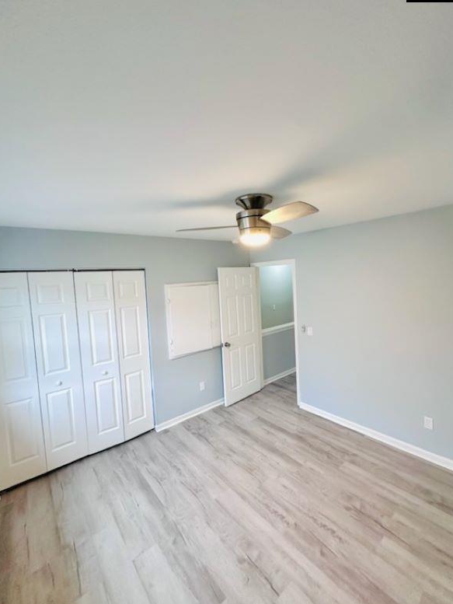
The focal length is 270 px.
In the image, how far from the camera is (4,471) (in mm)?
2531

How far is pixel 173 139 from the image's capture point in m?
1.09

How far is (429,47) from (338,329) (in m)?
2.88

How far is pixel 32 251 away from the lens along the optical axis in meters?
2.58

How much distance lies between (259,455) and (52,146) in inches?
118

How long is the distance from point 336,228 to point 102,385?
319cm

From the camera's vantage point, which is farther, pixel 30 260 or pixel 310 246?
pixel 310 246

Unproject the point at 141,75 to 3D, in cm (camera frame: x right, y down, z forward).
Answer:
(-24, -64, 75)

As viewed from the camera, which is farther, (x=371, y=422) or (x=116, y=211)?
(x=371, y=422)

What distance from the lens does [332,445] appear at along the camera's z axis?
292 centimetres

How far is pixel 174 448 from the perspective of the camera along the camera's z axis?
303 cm

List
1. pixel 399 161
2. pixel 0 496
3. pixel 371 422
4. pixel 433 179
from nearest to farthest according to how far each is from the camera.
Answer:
pixel 399 161, pixel 433 179, pixel 0 496, pixel 371 422

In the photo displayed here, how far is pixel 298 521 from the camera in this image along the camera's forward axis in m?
2.06

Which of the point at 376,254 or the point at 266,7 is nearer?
the point at 266,7

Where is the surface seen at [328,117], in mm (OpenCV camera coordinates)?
(374, -676, 968)

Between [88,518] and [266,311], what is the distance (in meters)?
3.47

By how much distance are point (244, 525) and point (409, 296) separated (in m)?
2.45

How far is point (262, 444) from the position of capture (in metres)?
3.01

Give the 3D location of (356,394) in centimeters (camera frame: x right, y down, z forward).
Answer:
(151, 107, 316)

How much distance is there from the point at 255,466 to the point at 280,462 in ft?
0.85

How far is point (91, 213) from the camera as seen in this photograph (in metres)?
2.14

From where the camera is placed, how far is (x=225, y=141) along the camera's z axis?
112 cm

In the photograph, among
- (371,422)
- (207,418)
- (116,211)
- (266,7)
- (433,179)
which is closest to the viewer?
(266,7)
